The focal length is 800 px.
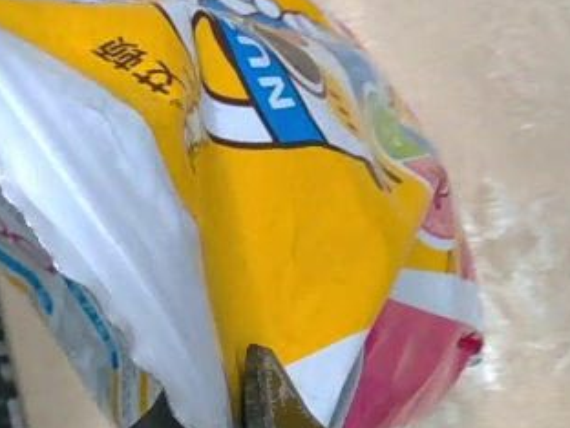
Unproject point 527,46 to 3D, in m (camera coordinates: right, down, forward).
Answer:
(0.119, -0.082, 0.404)

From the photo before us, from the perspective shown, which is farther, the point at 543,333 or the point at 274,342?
the point at 543,333

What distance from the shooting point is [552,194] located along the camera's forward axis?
0.392 metres

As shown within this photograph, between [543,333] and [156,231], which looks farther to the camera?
[543,333]

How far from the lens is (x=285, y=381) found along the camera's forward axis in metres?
0.122

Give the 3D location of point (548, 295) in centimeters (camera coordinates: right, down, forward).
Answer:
(12.6, 3.9, 38.5)

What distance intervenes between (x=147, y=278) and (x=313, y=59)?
12.0cm

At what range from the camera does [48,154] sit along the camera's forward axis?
0.108 metres

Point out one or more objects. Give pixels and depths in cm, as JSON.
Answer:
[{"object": "foil", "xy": [187, 128], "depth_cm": 13.6}]

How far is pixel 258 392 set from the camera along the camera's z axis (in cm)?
11.4

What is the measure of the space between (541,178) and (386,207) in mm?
232

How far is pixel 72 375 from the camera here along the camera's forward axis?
417 millimetres

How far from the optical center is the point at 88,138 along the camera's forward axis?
0.369ft

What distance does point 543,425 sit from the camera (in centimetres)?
37.6

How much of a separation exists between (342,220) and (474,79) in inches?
10.19

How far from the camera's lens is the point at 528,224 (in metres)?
0.391

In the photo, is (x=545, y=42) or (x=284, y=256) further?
(x=545, y=42)
